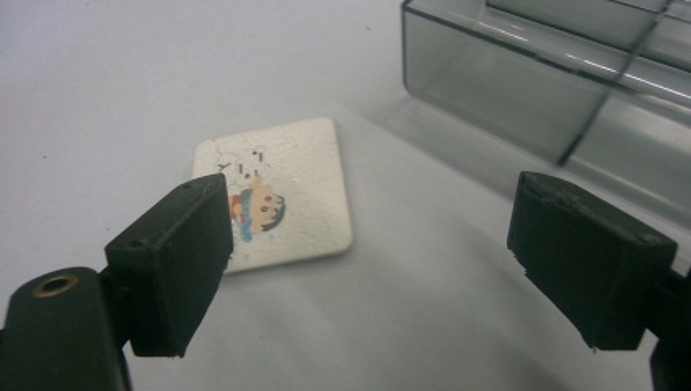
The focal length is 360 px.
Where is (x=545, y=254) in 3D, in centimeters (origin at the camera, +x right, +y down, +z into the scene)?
(4.6, 1.4, 8.1)

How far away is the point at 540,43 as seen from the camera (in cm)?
14.7

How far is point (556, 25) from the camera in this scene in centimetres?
13.8

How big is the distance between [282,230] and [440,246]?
52mm

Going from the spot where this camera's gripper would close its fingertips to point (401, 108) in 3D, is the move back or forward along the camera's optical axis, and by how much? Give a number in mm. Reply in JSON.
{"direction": "forward", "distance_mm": 32}

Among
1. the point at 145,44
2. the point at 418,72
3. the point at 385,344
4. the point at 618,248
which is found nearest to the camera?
the point at 618,248

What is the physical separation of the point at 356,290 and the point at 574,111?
4.10 inches

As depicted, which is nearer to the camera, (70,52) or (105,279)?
(105,279)

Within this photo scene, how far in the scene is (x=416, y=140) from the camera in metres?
0.14

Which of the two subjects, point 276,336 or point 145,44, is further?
point 145,44

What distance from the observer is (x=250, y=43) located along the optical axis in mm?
176

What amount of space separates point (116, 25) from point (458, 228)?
21.6cm

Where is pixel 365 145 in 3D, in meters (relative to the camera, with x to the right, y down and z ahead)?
(0.008, -0.019, 0.138)

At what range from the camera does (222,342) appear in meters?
0.11

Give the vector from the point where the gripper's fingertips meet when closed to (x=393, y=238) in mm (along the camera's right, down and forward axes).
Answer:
(7, 8, 6)

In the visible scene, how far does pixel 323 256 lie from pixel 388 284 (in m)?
0.02

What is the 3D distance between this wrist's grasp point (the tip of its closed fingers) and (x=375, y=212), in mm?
12

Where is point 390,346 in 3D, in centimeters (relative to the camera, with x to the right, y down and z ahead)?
(1.3, 4.4, 10.3)

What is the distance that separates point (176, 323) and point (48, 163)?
13.8 cm

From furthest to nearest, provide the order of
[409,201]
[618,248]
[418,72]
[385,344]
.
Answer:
[418,72], [409,201], [385,344], [618,248]

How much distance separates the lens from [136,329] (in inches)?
2.52

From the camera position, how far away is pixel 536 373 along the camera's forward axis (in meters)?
0.10

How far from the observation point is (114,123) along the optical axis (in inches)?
6.37

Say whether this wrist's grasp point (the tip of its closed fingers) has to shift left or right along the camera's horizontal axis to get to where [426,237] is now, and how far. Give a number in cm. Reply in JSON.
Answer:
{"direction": "right", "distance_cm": 1.8}

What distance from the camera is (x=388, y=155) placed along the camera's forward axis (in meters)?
0.13

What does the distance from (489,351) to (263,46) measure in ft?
0.53
